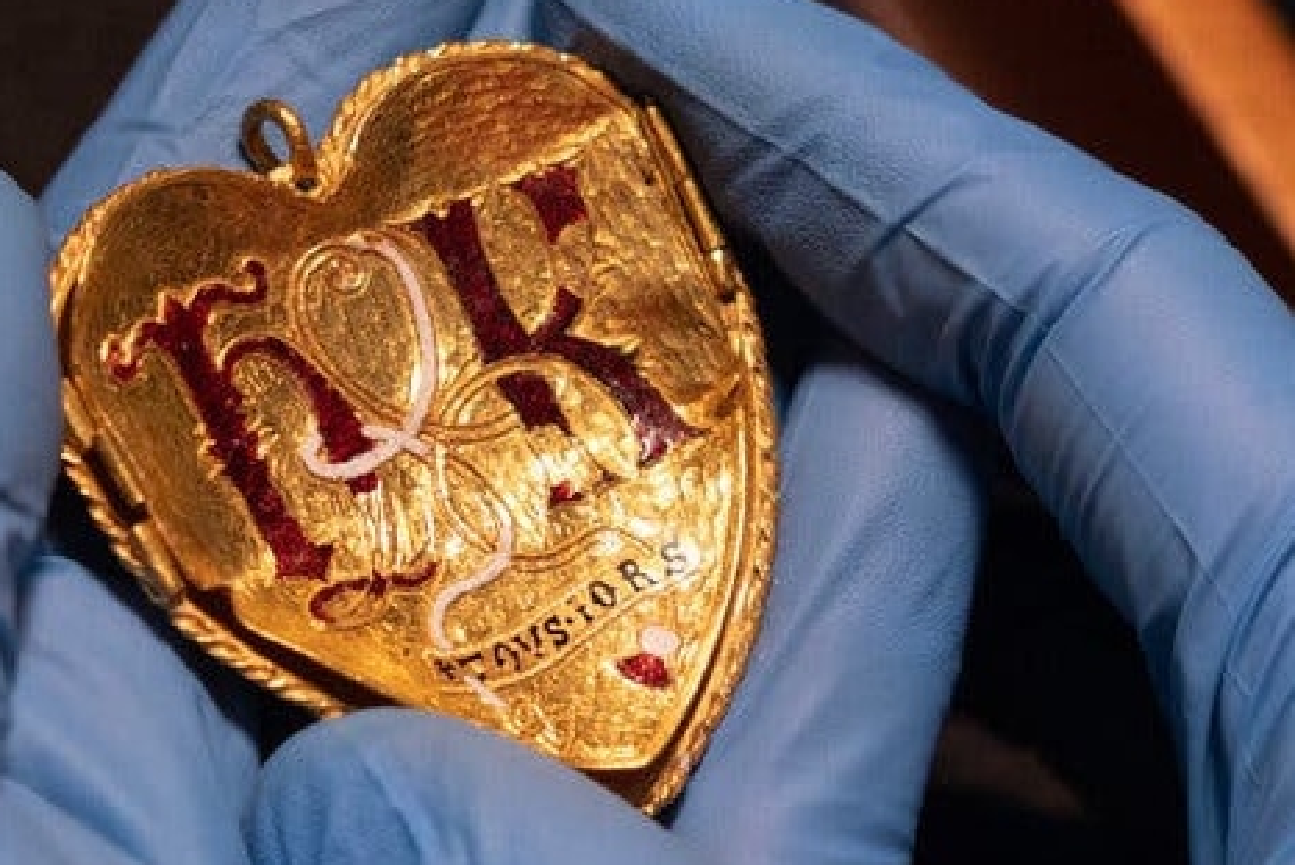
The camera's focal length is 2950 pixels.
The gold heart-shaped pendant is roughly 0.051 m across.
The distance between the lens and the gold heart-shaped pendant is 0.221 m.
